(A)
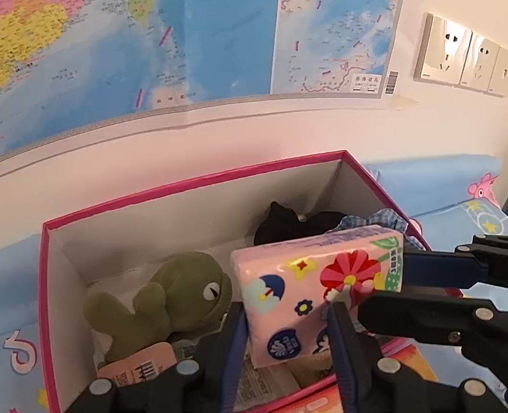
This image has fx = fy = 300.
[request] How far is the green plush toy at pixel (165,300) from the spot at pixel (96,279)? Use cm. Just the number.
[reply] 11.4
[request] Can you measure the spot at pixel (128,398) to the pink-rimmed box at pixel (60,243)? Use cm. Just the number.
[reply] 20.0
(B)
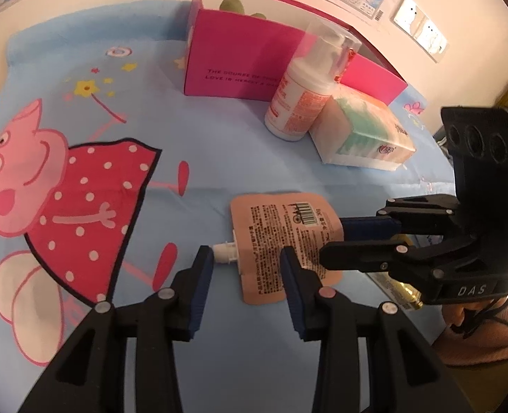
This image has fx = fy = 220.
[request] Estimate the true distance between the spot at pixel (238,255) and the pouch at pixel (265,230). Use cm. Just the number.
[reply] 2.3
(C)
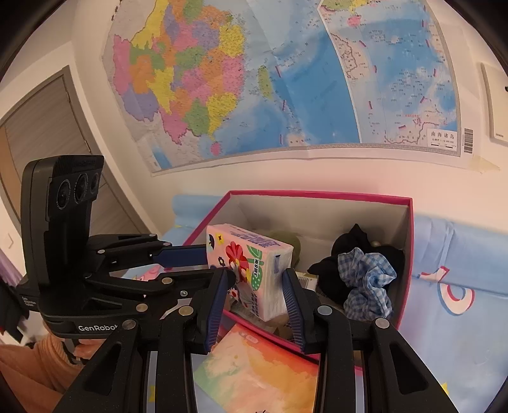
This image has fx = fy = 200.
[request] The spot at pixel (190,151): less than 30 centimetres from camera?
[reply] no
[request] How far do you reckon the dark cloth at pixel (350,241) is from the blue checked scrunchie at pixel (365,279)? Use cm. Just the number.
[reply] 11.7
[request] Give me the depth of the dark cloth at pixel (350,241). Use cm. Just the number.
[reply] 22.7
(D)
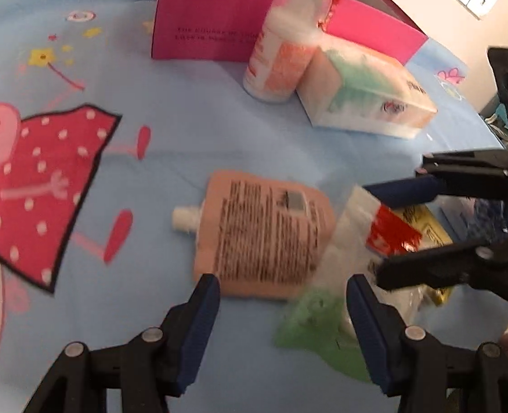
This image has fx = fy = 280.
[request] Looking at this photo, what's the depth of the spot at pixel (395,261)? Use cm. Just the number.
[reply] 10.2
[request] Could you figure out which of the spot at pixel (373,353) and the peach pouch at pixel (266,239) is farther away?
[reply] peach pouch at pixel (266,239)
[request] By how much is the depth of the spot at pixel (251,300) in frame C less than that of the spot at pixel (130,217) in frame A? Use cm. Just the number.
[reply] 10.8
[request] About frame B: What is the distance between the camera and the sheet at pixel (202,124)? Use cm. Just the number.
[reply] 17.5
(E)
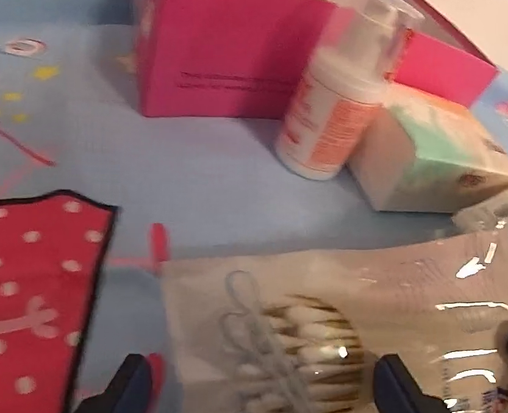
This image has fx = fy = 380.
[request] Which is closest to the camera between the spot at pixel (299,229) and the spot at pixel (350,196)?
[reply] spot at pixel (299,229)
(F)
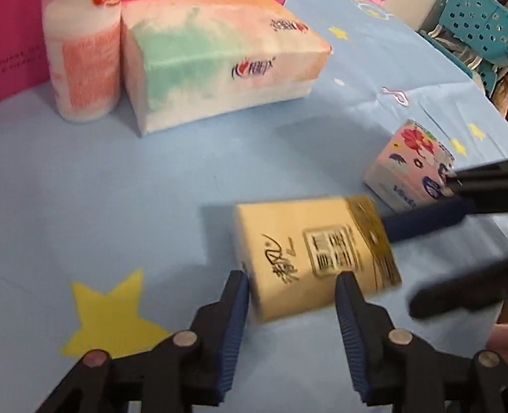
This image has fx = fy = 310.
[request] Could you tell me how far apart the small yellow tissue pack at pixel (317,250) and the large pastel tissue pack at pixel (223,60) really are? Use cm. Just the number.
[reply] 10.6
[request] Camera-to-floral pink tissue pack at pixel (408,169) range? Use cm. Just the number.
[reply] 17.2
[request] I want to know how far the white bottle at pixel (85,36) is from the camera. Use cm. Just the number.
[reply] 11.7
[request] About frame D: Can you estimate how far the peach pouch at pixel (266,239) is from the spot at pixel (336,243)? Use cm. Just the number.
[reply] 3.5
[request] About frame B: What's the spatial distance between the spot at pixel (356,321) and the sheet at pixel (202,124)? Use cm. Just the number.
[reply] 17.8
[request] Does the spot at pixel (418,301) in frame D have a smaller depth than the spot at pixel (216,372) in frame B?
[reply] no
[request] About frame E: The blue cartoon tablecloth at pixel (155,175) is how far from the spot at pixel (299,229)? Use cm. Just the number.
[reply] 8.0
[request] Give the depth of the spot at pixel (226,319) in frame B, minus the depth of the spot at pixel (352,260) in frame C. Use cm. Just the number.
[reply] -3.7
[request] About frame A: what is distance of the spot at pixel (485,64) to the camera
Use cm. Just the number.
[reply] 29.2
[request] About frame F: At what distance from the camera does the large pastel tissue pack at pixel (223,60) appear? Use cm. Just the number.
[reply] 14.7
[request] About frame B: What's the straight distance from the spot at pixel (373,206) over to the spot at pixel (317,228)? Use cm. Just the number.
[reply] 10.2
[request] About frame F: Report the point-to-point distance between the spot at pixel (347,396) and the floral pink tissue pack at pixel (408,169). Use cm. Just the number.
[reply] 13.6
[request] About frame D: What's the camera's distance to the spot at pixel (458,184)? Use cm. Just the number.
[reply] 14.0
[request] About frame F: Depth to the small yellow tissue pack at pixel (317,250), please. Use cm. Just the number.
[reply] 12.8
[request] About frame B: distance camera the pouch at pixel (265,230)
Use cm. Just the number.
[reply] 13.4
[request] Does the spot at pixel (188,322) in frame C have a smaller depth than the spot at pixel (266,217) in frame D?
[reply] yes
